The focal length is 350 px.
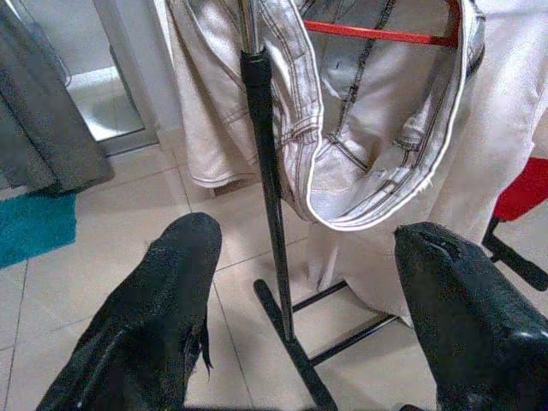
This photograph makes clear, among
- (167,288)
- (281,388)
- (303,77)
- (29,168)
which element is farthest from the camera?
(29,168)

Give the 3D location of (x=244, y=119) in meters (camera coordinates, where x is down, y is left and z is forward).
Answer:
(-0.105, 0.043, 0.435)

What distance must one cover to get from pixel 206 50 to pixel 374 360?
78.6 cm

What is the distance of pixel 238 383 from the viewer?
841 mm

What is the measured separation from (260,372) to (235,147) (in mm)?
603

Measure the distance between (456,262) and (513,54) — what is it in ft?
1.532

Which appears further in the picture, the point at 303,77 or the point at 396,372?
the point at 396,372

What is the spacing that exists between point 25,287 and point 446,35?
122.7cm

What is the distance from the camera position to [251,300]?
0.976m

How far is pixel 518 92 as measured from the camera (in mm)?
451

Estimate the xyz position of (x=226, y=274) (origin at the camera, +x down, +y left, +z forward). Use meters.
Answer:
(0.208, 0.156, 1.033)

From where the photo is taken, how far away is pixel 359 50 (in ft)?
1.269

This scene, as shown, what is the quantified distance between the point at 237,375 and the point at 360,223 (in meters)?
0.698

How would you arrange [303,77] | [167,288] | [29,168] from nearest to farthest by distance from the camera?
[167,288]
[303,77]
[29,168]

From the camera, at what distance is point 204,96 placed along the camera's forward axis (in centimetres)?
46.3

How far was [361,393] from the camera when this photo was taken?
811mm

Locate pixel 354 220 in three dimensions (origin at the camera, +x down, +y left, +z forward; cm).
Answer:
(1.5, -6.9, 32.3)

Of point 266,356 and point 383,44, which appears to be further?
point 266,356

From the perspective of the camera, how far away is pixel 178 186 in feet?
4.183

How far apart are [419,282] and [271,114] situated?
32.8 cm

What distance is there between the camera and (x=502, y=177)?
532 millimetres

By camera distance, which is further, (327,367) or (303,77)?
(327,367)

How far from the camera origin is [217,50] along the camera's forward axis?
0.380m
